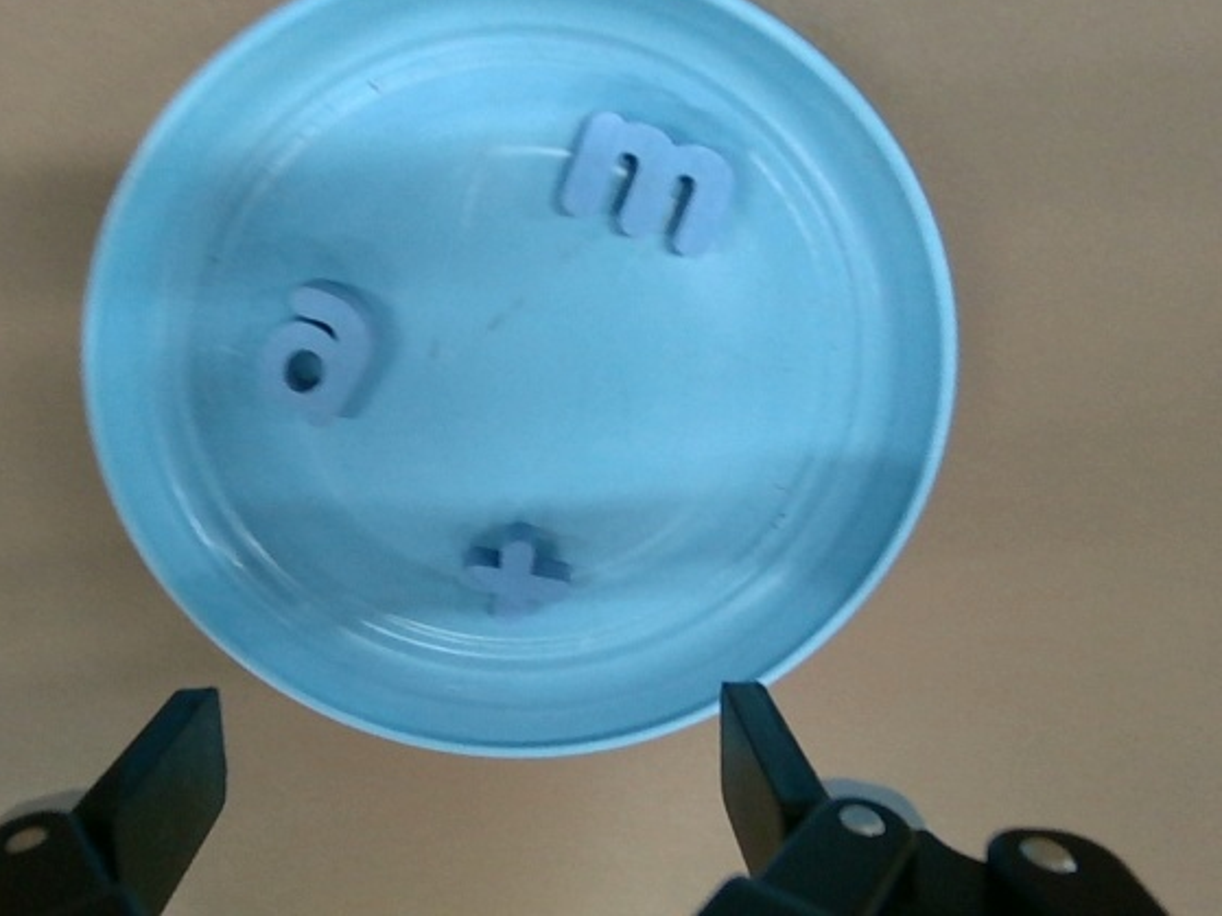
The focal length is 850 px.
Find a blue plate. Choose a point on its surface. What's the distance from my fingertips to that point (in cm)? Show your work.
Where the fingertips would meet: at (471, 702), depth ≈ 16.4 cm
Blue plate: at (519, 313), depth ≈ 20.5 cm
Ahead = object depth - fingertip depth = 20.5 - 16.4 = 4.1 cm
Right of the fingertips ≈ 0.9 cm
Down from the fingertips ≈ -7.9 cm
Total distance = √(ahead² + right² + down²) = √(4.1² + 0.9² + (-7.9)²) = 8.9 cm
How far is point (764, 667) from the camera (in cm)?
21.9
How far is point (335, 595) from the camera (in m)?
0.226
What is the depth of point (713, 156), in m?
0.186
